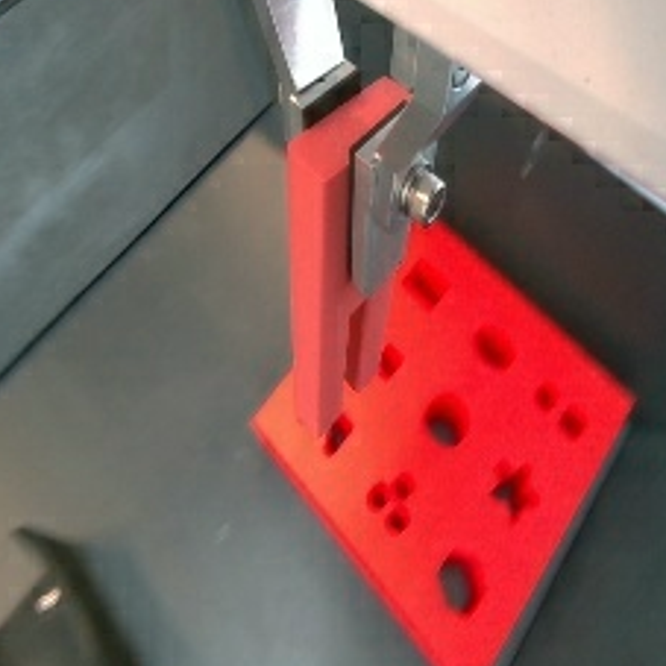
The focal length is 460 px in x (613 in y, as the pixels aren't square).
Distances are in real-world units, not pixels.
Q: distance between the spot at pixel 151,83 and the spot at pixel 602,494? roughly 56.5 cm
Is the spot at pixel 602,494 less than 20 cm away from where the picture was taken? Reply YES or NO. NO
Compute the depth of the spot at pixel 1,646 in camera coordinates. roughly 38.4 cm
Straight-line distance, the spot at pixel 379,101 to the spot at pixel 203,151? roughly 47.7 cm
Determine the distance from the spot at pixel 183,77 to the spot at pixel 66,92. roughly 12.6 cm
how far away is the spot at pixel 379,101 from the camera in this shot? roughly 12.5 cm
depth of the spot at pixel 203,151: roughly 55.4 cm
